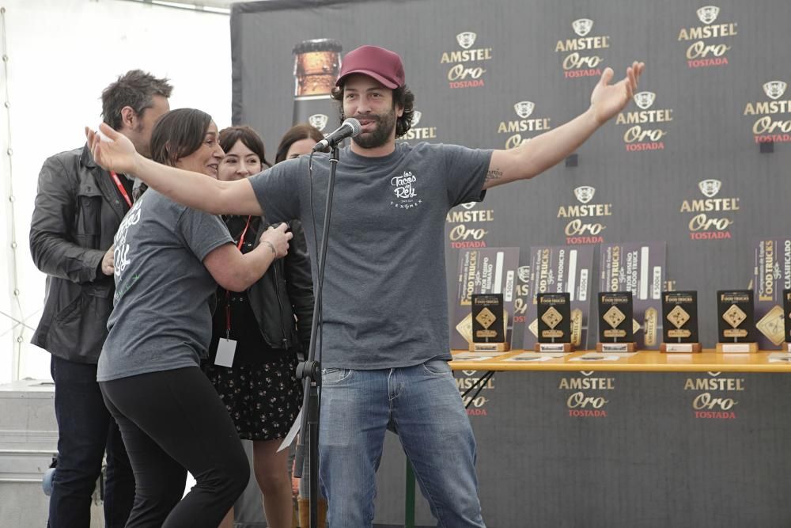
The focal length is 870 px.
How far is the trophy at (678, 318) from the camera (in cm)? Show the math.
Edge pixels: (680, 290), (680, 353)
True span ≈ 23.5 cm
Span in the image = 353 − 290 = 63 px
Distance = focal length × true span / span in the image = 870 × 23.5 / 63 = 324.5 cm
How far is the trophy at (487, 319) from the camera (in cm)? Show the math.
Edge pixels: (489, 294), (489, 351)
True span ≈ 23.3 cm
Span in the image = 351 − 294 = 57 px
Distance = focal length × true span / span in the image = 870 × 23.3 / 57 = 355.6 cm
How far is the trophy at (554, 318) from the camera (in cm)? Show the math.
Edge pixels: (554, 292), (554, 352)
True span ≈ 23.7 cm
Span in the image = 352 − 292 = 60 px
Distance = focal length × true span / span in the image = 870 × 23.7 / 60 = 343.6 cm
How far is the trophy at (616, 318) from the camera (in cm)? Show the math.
Edge pixels: (616, 292), (616, 352)
True span ≈ 23.4 cm
Span in the image = 352 − 292 = 60 px
Distance = focal length × true span / span in the image = 870 × 23.4 / 60 = 339.3 cm
